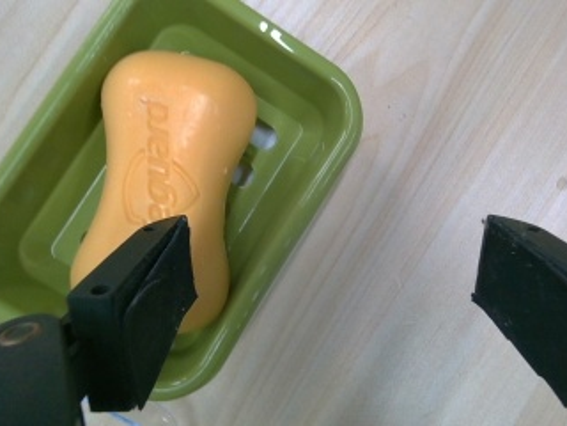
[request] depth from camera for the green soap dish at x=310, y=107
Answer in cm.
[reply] 14.9 cm from the camera.
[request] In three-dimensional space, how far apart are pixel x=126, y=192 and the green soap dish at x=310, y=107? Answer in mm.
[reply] It's about 75 mm.
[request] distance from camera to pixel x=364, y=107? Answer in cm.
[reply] It's 16.8 cm away.
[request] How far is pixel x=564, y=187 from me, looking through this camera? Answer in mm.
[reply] Close to 178 mm.
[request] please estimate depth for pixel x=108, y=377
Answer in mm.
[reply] It's about 66 mm away.
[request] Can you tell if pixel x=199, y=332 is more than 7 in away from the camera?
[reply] nope
